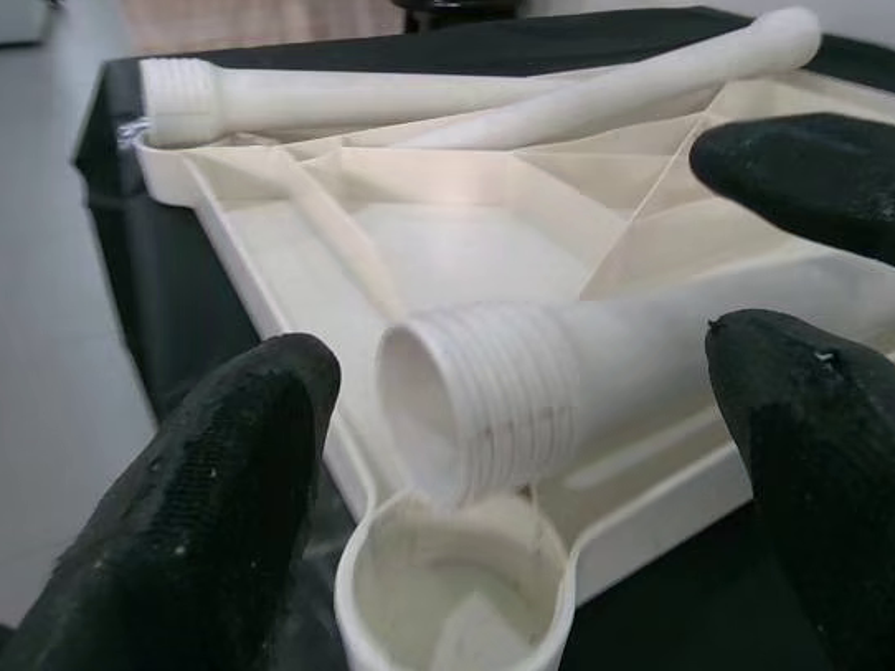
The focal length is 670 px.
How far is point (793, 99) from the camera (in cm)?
52.1
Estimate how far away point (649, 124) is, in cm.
47.3
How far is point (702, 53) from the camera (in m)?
0.500
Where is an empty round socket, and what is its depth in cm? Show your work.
Position in the image: (449, 604)
Opposite edges: (337, 582), (573, 582)
Apparent size = 573 − 337 = 236 px
Real size ≈ 5.5 cm
Distance from the camera = focal length × real size / apparent size = 670 × 5.5 / 236 = 15.6 cm
